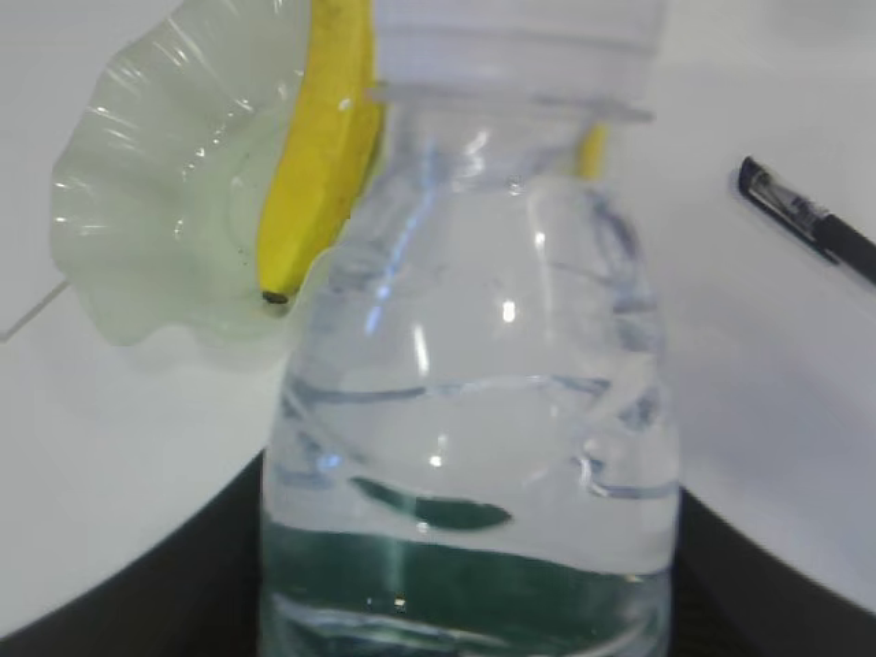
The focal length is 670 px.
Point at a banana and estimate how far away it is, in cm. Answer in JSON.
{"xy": [320, 174], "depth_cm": 30.8}
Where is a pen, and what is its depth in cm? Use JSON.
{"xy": [826, 233], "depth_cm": 24.1}
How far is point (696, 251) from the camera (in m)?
0.262
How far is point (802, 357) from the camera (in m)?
0.233
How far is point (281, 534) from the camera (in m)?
0.099
